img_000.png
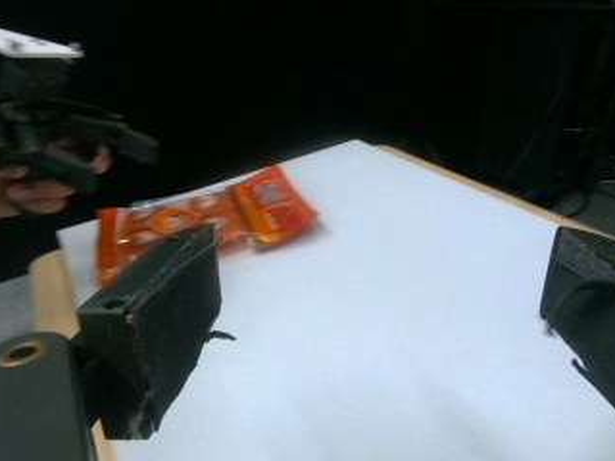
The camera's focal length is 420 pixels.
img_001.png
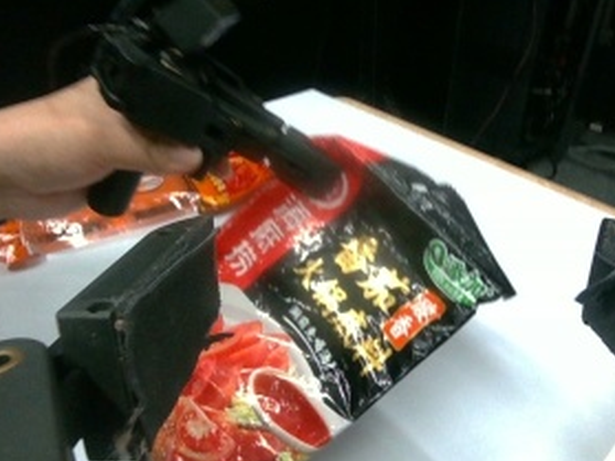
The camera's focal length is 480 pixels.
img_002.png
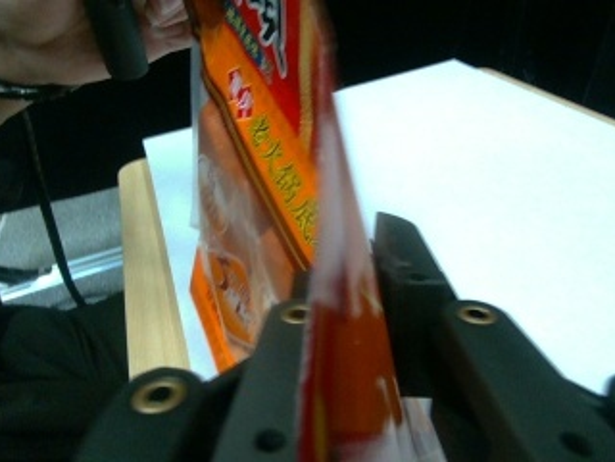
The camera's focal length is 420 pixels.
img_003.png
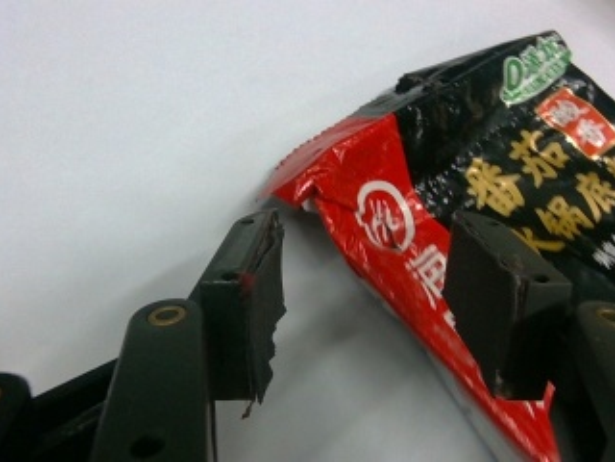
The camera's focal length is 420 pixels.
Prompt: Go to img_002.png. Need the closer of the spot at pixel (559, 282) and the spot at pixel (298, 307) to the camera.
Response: spot at pixel (298, 307)

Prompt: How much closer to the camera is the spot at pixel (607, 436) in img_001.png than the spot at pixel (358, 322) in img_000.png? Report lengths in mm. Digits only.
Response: 114

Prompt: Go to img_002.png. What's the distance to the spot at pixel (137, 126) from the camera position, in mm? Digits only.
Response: 1339

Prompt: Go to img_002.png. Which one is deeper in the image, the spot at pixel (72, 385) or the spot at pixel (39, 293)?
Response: spot at pixel (39, 293)

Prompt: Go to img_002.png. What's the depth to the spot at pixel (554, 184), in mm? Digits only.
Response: 390

